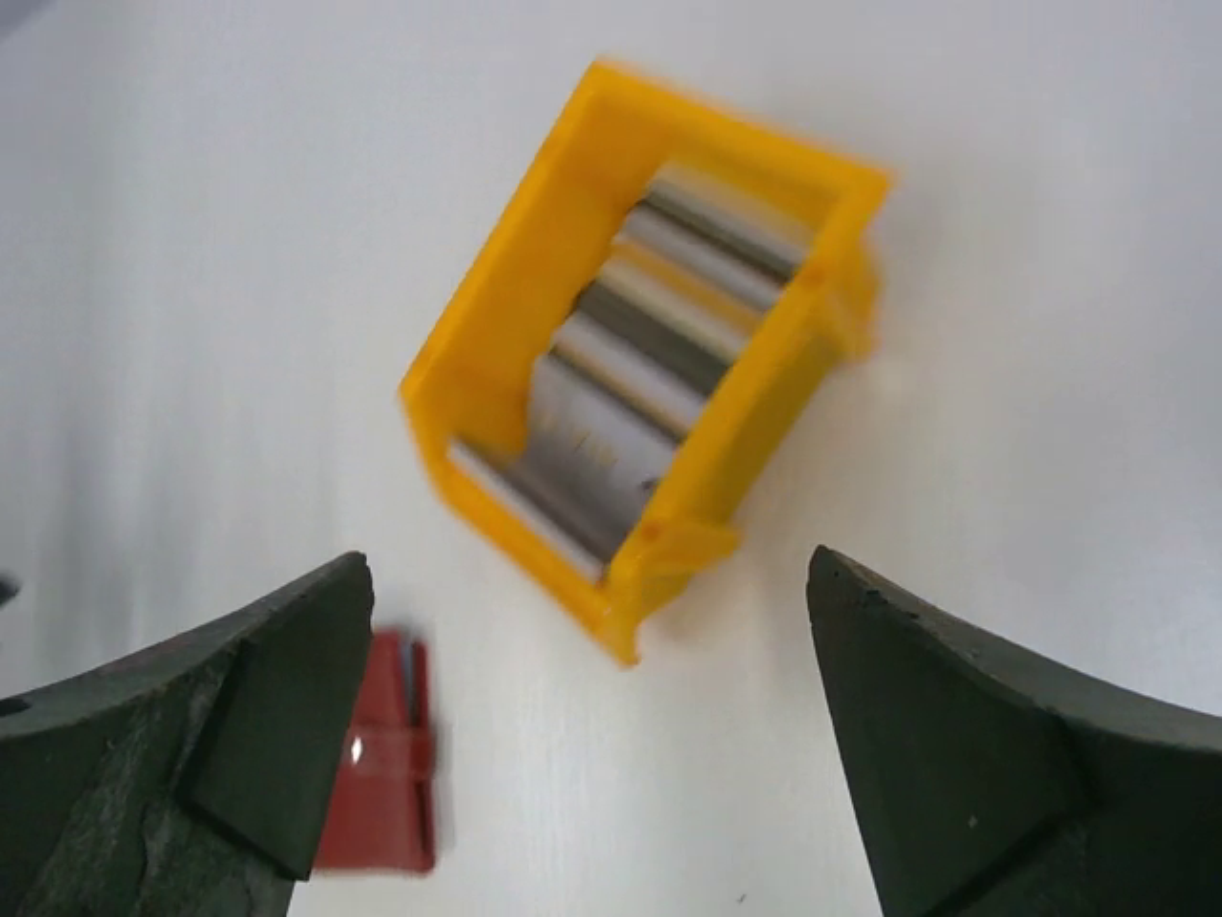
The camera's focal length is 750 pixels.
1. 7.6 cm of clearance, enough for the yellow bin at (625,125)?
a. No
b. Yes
a
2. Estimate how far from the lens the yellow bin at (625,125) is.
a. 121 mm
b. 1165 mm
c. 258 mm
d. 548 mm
c
